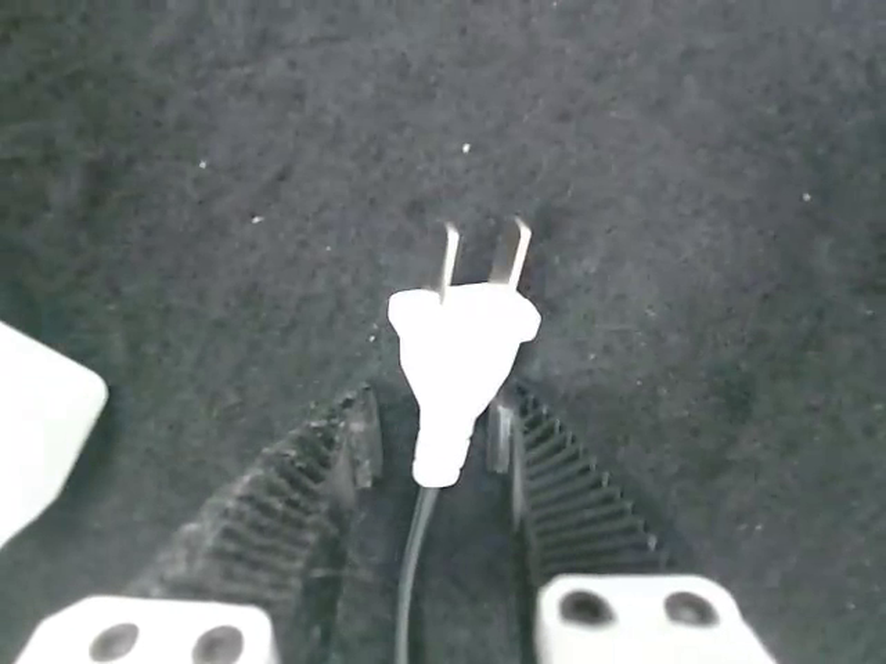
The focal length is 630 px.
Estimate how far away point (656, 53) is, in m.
0.11
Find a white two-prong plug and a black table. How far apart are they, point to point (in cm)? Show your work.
White two-prong plug: pixel (463, 346), depth ≈ 11.2 cm
Black table: pixel (692, 166), depth ≈ 11.2 cm
Gap in the image plane ≈ 5.2 cm
Depth gap = 11.2 - 11.2 = 0.0 cm
Straight-line distance = sqrt(gap in the image plane^2 + depth gap^2) = sqrt(5.2^2 + 0.0^2) = 5.2 cm
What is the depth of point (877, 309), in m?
0.12
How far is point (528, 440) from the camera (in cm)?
10.7
